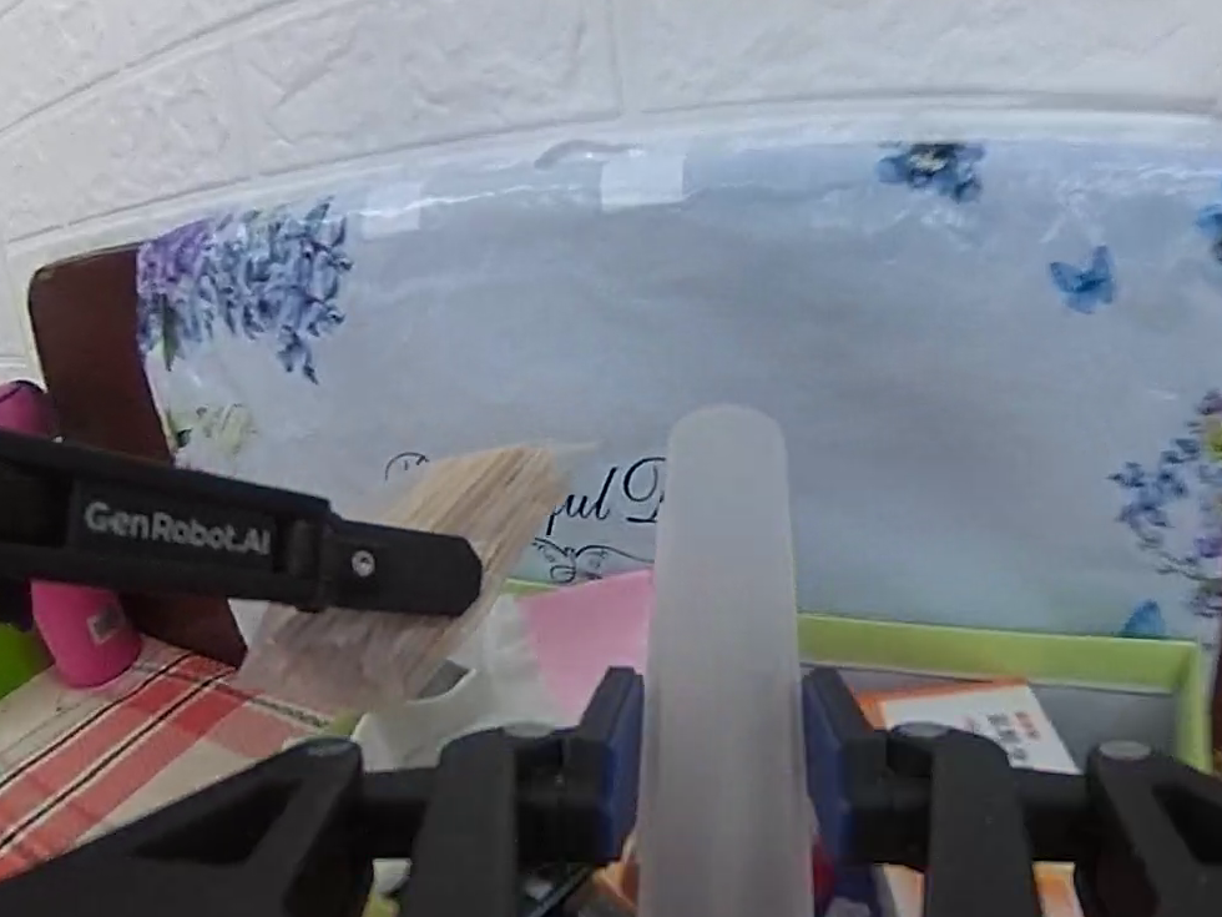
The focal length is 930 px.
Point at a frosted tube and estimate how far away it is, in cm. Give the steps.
Position in the image: (718, 654)
Endpoints: (644, 673), (801, 677)
Size in pixels = √((801 − 644)² + (677 − 673)²) = 157 px
Actual size ≈ 2.4 cm
Distance from the camera = focal length × actual size / size in pixels = 930 × 2.4 / 157 = 14.2 cm
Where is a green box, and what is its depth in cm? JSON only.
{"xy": [1028, 649], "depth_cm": 29.4}
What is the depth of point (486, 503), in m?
0.230
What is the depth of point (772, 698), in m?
0.135
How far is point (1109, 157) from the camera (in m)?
0.240
